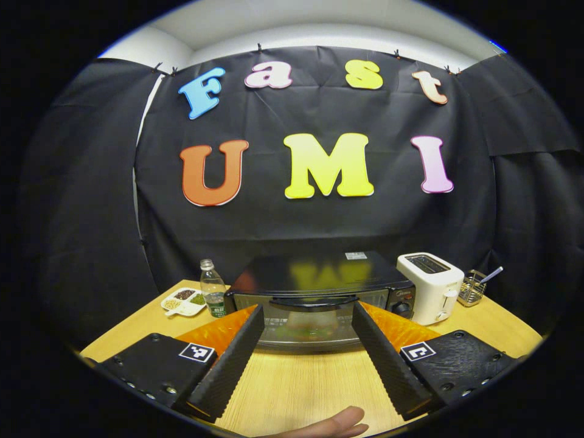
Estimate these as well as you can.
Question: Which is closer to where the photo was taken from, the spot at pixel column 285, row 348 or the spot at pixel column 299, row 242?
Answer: The closer one is the spot at pixel column 285, row 348.

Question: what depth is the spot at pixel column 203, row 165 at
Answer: 70.8 centimetres or so.

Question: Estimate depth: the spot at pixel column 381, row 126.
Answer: Depth: 66.5 centimetres.

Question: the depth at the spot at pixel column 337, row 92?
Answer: I'd estimate 67.6 centimetres.

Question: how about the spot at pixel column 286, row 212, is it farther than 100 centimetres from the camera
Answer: No

